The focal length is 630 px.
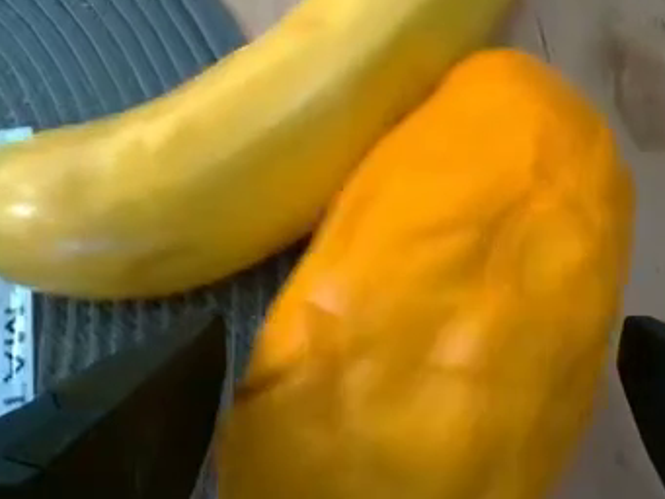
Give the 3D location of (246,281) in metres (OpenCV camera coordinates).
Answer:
(-0.019, 0.007, 0.142)

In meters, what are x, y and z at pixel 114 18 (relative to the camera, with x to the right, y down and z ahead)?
(-0.058, -0.062, 0.173)

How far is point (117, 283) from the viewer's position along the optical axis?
13.0cm

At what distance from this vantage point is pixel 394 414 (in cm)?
8.6

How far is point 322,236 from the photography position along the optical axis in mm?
103

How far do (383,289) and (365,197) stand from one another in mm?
17

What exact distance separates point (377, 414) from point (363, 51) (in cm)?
6.9

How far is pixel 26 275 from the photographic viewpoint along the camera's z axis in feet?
0.435

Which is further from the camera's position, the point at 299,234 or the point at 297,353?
the point at 299,234

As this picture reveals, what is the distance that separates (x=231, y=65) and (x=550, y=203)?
6.7 cm

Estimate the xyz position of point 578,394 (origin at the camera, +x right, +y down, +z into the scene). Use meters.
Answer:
(0.037, 0.022, 0.093)

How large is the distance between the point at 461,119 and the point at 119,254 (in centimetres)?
7.0

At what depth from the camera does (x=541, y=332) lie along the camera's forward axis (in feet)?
0.290

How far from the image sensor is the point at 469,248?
91mm

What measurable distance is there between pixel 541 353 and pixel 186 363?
5.0 cm

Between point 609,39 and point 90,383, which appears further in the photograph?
point 609,39

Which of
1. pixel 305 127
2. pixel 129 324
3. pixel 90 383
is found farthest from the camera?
pixel 129 324

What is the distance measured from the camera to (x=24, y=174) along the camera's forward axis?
12.7cm

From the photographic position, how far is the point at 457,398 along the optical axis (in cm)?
8.5

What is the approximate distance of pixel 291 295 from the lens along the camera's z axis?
0.098 metres

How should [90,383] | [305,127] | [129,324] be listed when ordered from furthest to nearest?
[129,324]
[305,127]
[90,383]

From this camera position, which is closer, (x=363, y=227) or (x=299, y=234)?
(x=363, y=227)
